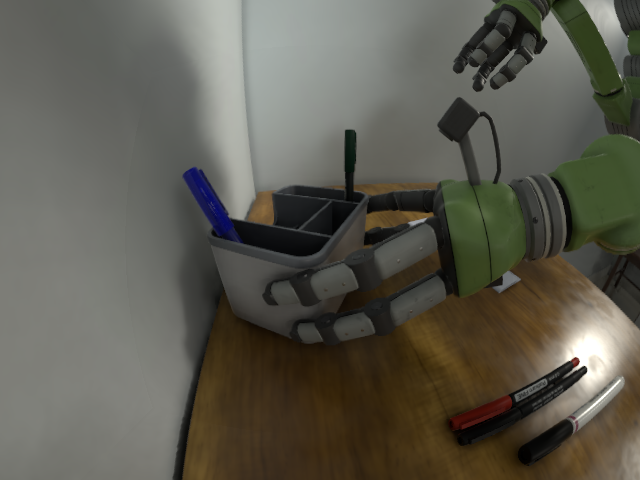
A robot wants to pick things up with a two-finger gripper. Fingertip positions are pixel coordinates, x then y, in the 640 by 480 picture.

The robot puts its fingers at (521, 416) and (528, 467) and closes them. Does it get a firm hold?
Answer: No

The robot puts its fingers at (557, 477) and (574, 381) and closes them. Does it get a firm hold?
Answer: No

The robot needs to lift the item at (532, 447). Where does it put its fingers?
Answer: [[557, 408], [567, 454]]

